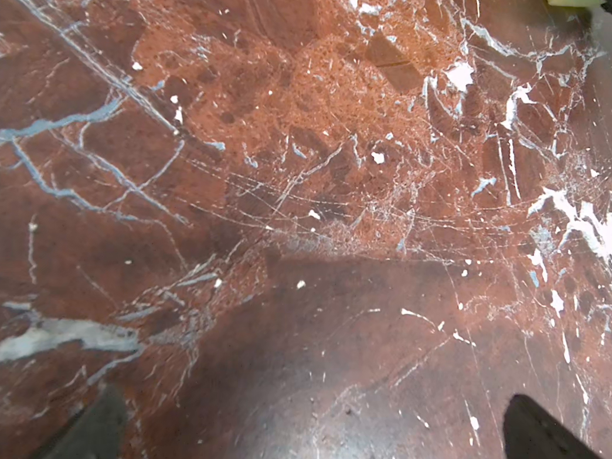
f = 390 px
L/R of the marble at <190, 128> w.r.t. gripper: left
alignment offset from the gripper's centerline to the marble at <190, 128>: 42 millimetres left, 44 millimetres up
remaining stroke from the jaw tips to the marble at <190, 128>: 72 millimetres
